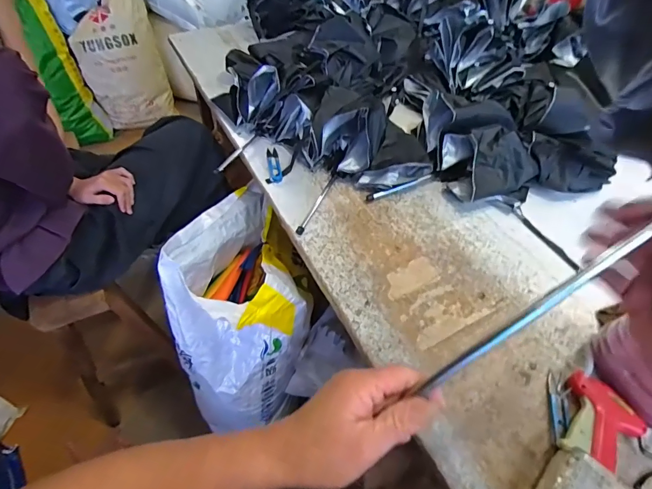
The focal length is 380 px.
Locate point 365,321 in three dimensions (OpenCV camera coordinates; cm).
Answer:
(6.4, 12.5, 62.0)

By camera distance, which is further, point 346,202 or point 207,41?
point 207,41

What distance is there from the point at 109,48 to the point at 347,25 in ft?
5.381

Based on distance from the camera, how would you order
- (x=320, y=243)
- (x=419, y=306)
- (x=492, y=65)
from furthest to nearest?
(x=492, y=65) > (x=320, y=243) > (x=419, y=306)

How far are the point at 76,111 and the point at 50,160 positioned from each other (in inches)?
71.99

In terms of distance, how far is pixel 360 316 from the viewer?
62.6cm

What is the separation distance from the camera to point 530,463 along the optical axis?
0.502m

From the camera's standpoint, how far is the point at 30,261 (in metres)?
0.734

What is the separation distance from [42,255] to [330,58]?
76.0 centimetres

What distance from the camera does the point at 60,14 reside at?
6.729ft

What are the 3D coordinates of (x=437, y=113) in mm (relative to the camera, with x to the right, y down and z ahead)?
(237, -277, 808)

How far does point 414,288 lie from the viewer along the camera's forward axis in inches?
26.16

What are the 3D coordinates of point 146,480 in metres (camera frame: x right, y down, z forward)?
(-0.126, 0.165, 0.268)

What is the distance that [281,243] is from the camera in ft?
3.283

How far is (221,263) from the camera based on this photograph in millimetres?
941

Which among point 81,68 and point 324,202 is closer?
point 324,202

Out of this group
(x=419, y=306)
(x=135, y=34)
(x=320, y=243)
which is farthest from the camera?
(x=135, y=34)

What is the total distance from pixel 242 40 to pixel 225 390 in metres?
1.086

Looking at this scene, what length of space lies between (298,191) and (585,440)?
2.053 feet

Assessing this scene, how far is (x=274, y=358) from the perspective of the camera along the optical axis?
85.0cm

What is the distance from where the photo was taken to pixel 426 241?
73.0cm

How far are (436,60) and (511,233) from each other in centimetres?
53.3

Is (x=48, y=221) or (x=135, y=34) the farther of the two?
(x=135, y=34)
